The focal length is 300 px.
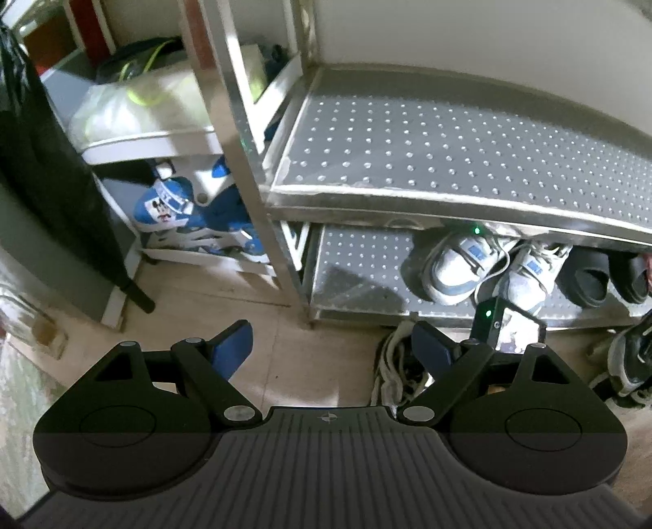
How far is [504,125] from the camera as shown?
12.08 inches

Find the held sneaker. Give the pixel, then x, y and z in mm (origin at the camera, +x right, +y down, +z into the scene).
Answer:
[391,366], at (81, 153, 393)

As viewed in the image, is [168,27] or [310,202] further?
[168,27]

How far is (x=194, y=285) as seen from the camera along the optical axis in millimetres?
583

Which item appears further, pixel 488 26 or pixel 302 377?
pixel 302 377

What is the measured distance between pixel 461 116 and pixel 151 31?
0.509m

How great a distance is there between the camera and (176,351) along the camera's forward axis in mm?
86

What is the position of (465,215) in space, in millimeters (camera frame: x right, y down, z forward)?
(111, -35, 237)

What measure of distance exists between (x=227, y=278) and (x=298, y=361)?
22.5 centimetres

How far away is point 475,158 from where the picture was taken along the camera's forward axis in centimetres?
27.2

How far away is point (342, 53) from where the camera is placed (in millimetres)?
399

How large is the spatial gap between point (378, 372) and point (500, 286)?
24.0 centimetres

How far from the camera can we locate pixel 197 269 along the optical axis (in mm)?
601

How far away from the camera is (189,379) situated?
7.4cm

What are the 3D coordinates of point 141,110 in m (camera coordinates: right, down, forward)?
(-0.218, -0.167, 0.266)

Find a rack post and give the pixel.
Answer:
(261, 171)

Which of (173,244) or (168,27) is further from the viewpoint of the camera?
(173,244)

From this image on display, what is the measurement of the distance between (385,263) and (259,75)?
1.176 feet

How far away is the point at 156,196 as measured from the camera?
1.427 feet
